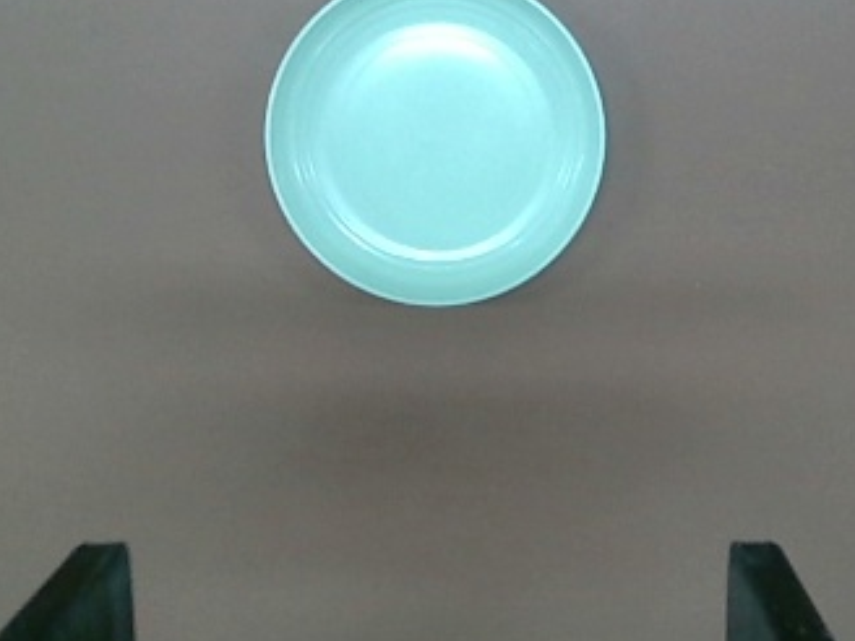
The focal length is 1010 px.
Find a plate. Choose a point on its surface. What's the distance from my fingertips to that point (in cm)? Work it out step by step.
Where the fingertips would meet: at (432, 565), depth ≈ 16.4 cm
Plate: at (431, 105), depth ≈ 60.7 cm
Forward = object depth − fingertip depth = 60.7 − 16.4 = 44.3 cm
Right of the fingertips ≈ -2.8 cm
Down from the fingertips ≈ -10.9 cm
Total distance = √(forward² + right² + down²) = √(44.3² + (-2.8)² + (-10.9)²) = 45.7 cm
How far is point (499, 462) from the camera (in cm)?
64.0
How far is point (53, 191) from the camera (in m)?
0.614
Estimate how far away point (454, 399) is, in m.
0.634
